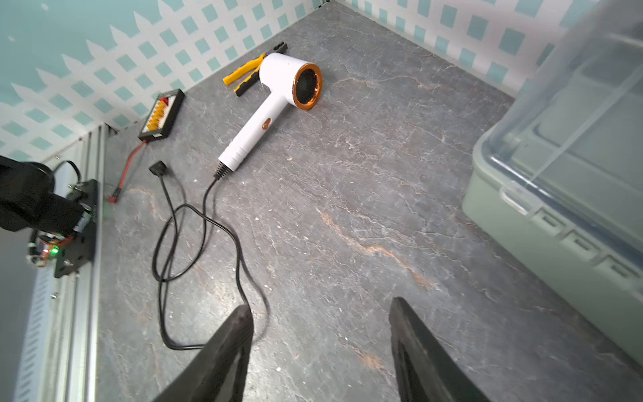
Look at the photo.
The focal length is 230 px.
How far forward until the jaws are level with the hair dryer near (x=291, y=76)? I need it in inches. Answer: 14.5 in.
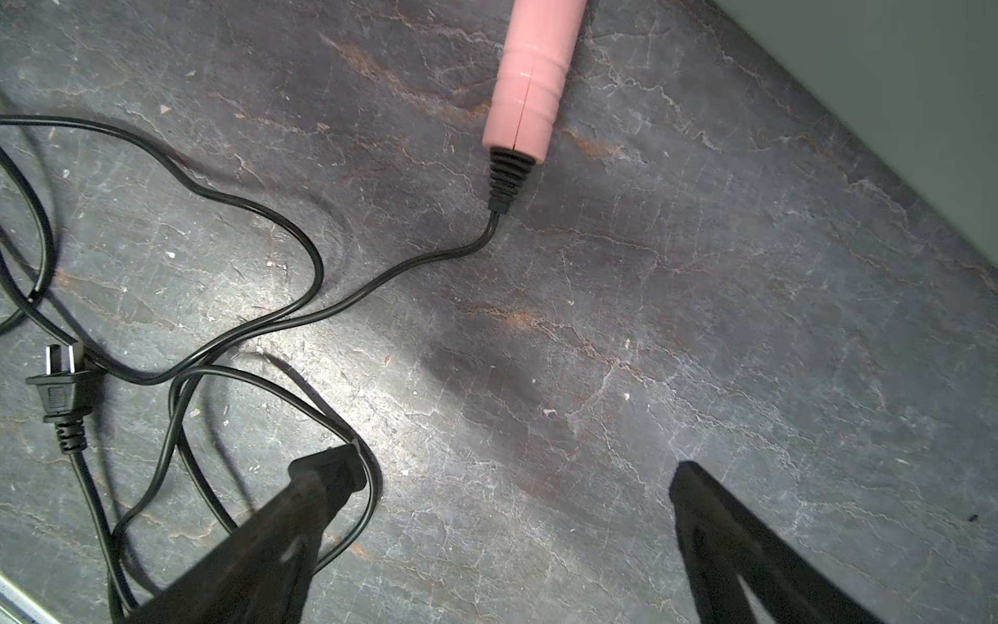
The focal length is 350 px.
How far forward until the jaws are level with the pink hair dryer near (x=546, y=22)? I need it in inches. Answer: 5.3 in.
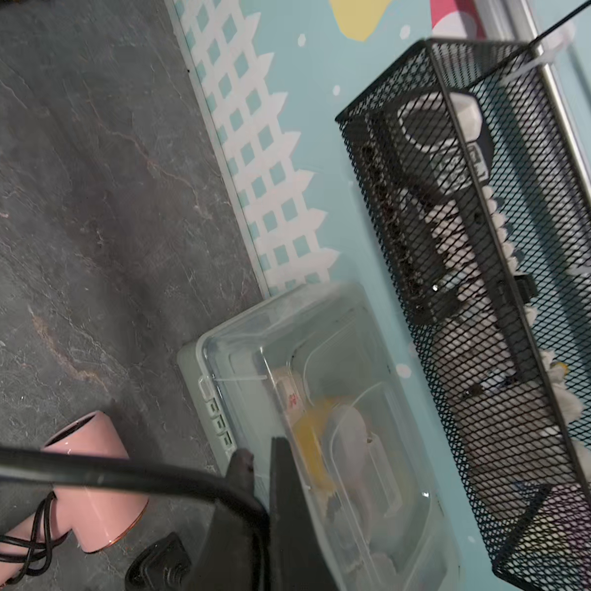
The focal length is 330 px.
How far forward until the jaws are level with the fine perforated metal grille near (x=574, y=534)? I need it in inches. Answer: 2.6 in.
